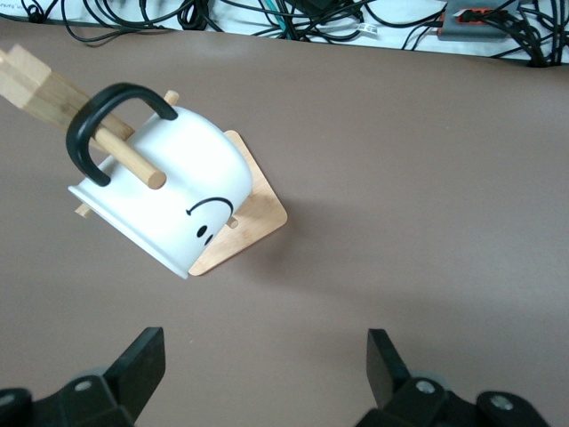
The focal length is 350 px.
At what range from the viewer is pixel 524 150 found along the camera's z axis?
47.4 centimetres

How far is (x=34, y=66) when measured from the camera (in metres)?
0.167

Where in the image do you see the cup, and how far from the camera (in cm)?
[178,196], 21.0 cm

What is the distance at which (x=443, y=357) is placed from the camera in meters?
0.447

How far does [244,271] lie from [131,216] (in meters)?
0.294

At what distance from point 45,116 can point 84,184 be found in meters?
0.043

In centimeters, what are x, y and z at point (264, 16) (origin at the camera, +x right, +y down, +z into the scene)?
(-3.6, -31.9, 54.4)

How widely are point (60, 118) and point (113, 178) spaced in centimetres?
4.1

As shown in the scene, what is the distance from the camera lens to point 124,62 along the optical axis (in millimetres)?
545

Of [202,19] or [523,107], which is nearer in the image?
[523,107]

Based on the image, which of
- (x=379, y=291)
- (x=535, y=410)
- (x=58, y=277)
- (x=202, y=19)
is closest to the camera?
(x=535, y=410)

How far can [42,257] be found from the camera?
0.512 metres

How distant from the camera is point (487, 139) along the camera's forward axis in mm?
481

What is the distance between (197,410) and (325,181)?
36.1 cm

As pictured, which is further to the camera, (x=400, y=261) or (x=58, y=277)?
(x=58, y=277)

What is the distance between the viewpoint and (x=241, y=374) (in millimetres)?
465

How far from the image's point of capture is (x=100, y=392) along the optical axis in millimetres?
102

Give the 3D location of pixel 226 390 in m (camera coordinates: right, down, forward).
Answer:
(-0.083, 0.235, 0.464)
